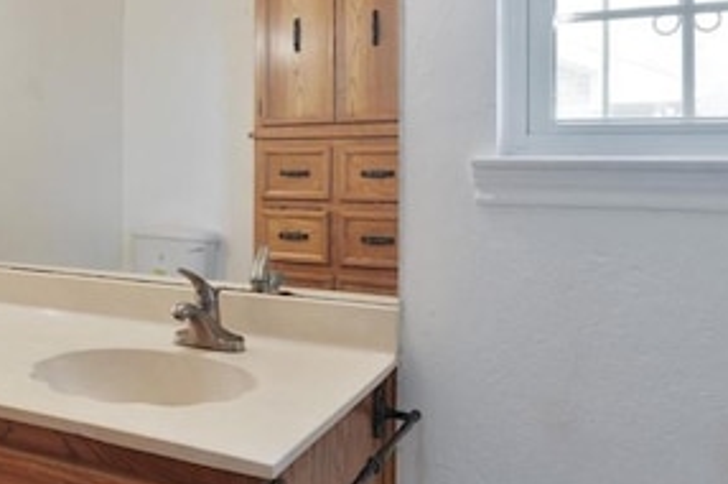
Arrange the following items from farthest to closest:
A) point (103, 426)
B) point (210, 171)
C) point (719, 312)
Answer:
point (210, 171)
point (719, 312)
point (103, 426)

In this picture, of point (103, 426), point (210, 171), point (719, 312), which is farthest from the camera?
point (210, 171)

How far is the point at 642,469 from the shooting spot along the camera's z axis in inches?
51.2

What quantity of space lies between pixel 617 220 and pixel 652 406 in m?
0.29

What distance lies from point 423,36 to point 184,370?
0.73 metres

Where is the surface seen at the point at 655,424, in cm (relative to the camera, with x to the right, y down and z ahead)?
(43, 27, 129)

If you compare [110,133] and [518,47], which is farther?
[110,133]

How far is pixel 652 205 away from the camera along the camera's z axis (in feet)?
4.07

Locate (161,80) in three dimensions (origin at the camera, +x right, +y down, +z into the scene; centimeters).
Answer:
(-44, -35, 150)

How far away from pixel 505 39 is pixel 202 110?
0.61 m

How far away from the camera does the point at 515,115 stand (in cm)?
133

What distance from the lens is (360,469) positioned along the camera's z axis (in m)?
1.27

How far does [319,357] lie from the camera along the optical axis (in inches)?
52.8

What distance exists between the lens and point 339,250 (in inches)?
56.3

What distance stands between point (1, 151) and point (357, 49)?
3.19ft

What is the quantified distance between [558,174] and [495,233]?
0.14m

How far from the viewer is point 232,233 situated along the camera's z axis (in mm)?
1491

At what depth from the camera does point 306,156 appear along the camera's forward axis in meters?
1.44

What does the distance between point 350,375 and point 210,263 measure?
43cm

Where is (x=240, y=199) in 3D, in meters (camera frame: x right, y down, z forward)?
(-0.26, -0.09, 1.48)

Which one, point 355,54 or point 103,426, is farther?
point 355,54

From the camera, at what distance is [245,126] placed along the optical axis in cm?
146

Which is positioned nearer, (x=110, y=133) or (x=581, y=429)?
(x=581, y=429)
